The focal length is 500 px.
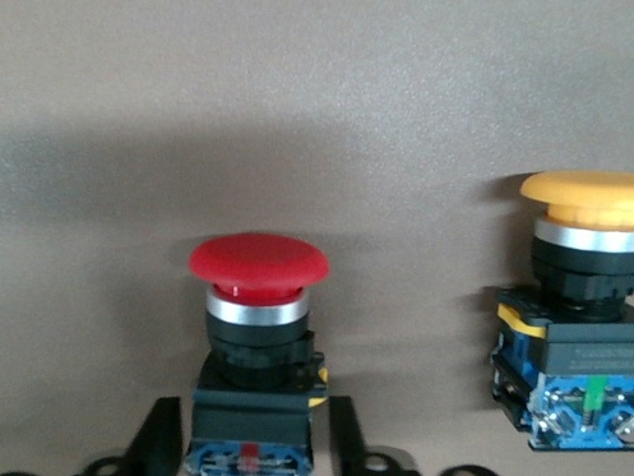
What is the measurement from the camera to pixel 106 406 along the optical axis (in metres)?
0.16

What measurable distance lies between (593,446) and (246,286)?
0.356 feet

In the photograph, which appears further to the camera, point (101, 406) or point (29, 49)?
point (101, 406)

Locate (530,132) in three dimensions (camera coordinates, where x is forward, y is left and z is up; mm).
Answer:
(154, -65, 32)

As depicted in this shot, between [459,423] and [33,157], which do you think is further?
[459,423]

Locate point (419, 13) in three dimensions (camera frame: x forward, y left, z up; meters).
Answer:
(0.145, -0.029, 0.065)

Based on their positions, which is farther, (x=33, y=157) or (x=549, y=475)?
(x=549, y=475)

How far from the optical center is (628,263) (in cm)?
13.4

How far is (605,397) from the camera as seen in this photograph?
0.464 feet

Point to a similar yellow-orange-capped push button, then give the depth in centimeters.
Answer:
[589, 318], 13.9 centimeters

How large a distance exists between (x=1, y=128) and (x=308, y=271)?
0.333 feet

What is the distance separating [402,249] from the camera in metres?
0.16

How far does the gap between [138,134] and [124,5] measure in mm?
36

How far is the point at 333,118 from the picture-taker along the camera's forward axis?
14.9 cm

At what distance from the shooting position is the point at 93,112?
0.469 ft

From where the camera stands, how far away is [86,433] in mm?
162

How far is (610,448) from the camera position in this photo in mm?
144

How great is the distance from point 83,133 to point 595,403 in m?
0.17
